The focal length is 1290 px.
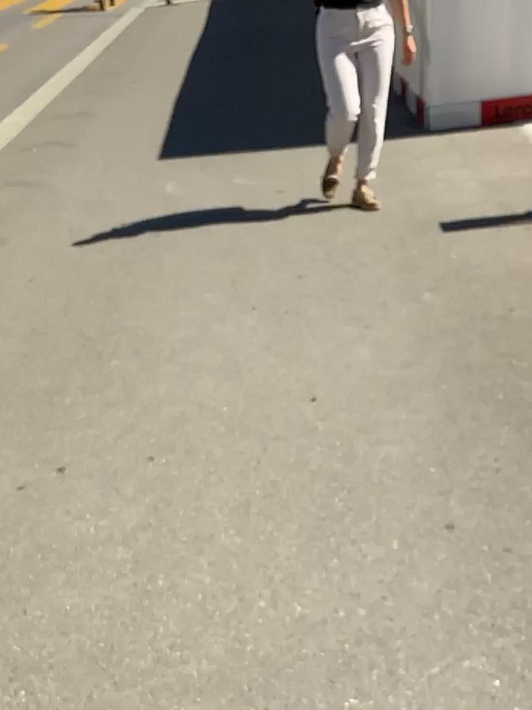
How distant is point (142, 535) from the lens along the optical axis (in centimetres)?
319

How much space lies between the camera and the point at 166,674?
2.57 meters

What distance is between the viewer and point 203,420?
3.91m

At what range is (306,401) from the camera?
3.98m

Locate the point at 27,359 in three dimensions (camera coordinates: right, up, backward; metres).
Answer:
(-0.84, -0.02, -4.61)

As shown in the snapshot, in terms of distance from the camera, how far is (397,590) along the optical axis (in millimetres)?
2824

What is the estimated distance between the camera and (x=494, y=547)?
9.75 feet

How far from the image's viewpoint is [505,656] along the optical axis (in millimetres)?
2525

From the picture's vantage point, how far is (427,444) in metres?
3.60

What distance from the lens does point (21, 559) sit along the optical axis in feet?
10.2
